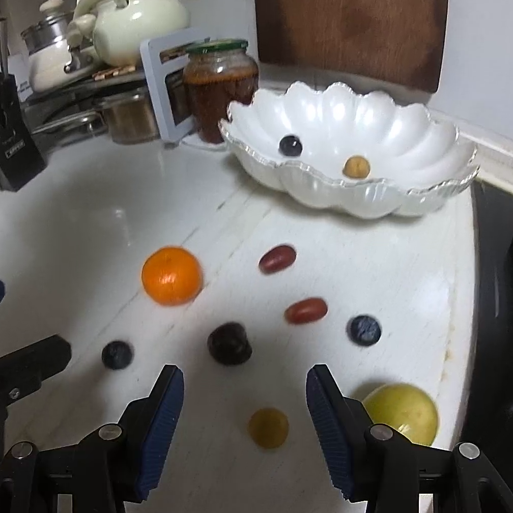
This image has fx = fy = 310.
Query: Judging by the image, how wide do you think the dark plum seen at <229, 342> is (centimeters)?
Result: Roughly 2.7cm
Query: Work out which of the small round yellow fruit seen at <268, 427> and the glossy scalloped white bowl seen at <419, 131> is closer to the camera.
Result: The small round yellow fruit
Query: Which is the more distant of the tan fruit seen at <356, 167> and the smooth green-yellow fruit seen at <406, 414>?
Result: The tan fruit
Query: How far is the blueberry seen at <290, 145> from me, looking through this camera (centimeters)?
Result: Roughly 33.8cm
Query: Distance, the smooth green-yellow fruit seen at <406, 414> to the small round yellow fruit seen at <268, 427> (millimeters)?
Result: Roughly 73mm
